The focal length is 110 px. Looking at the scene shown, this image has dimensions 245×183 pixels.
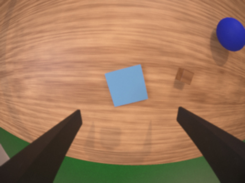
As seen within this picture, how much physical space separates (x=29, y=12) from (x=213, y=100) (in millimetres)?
454

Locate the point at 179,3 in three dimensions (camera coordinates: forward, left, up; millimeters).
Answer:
(130, -102, 158)

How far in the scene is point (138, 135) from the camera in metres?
0.20

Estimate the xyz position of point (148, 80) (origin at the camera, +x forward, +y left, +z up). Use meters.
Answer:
(0.172, -0.042, 0.017)

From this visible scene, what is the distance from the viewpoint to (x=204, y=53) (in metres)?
0.15

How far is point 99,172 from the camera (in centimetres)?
150.4

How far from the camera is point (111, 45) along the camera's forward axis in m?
0.16

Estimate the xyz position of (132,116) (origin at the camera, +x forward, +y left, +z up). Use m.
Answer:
(0.192, -0.018, -0.045)

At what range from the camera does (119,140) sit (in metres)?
0.21

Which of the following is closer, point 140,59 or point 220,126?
point 140,59

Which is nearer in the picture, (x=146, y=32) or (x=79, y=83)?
(x=146, y=32)

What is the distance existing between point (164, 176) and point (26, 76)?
241.9 cm

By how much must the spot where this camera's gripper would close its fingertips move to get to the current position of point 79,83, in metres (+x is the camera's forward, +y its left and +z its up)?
(0.073, 0.083, 0.038)

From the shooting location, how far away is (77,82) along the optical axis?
6.94 inches

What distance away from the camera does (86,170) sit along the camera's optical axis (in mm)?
1510

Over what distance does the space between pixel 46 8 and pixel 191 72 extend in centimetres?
29.5

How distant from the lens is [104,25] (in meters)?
0.15

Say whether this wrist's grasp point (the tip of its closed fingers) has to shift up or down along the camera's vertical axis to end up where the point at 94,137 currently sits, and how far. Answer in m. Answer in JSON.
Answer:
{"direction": "down", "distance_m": 0.072}

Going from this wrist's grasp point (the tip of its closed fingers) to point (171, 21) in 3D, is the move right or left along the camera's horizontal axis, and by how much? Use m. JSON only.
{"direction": "right", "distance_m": 0.074}

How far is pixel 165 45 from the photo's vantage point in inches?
6.10

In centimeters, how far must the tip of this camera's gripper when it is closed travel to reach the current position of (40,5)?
27.5

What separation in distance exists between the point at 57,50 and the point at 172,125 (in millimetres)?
262

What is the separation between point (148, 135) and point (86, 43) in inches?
8.15

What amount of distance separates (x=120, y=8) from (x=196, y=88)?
195 mm
